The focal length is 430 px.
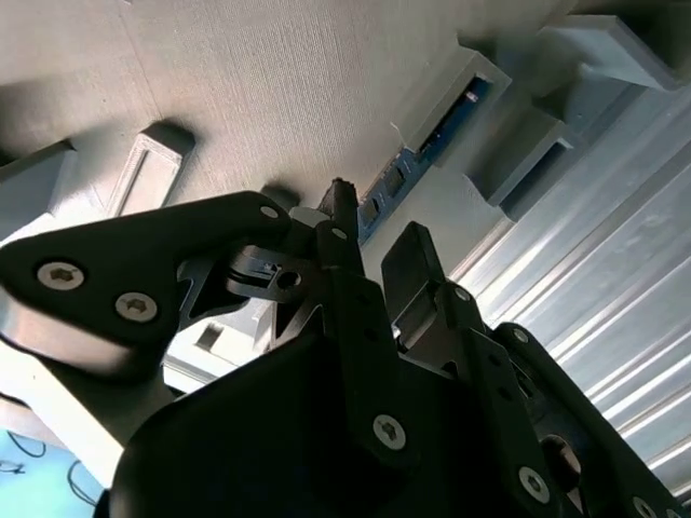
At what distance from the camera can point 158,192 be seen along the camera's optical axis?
0.17 metres

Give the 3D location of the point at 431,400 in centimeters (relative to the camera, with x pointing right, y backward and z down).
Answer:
(1.7, -8.4, 2.9)

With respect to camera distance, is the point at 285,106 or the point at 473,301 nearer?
the point at 473,301

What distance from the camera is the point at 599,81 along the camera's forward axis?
0.15 metres

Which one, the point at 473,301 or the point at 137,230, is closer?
the point at 137,230

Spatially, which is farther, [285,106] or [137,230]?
[285,106]

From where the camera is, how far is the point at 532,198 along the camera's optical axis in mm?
149

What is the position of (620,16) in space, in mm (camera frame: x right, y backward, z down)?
(90, -137, -78)

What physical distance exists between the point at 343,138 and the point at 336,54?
0.03 m

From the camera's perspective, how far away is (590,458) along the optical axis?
3.55 inches

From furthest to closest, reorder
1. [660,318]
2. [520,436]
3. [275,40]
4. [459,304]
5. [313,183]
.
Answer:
[660,318] > [313,183] > [275,40] > [459,304] > [520,436]

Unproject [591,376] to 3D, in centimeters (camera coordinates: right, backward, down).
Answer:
(13.6, -23.3, 6.6)

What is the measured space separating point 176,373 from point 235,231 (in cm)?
16.7

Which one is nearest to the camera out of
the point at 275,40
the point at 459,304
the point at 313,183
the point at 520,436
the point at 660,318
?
the point at 520,436

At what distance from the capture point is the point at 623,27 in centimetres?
11.0

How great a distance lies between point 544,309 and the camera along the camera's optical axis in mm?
210

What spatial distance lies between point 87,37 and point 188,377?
0.17m

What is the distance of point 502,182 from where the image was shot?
147mm

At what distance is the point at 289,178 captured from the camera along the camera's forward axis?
0.17 m

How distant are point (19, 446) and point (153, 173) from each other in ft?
5.65

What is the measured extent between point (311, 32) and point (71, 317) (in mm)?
121

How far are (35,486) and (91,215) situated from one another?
1828 millimetres

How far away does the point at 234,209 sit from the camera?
0.354 feet
